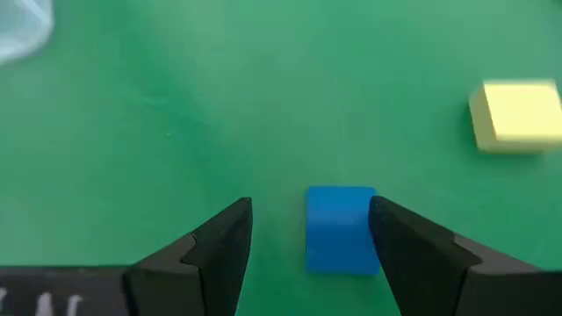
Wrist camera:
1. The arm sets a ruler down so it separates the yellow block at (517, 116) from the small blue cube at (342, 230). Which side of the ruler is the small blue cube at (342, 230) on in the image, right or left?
Left.
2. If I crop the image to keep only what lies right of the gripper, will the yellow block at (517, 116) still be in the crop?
Yes.
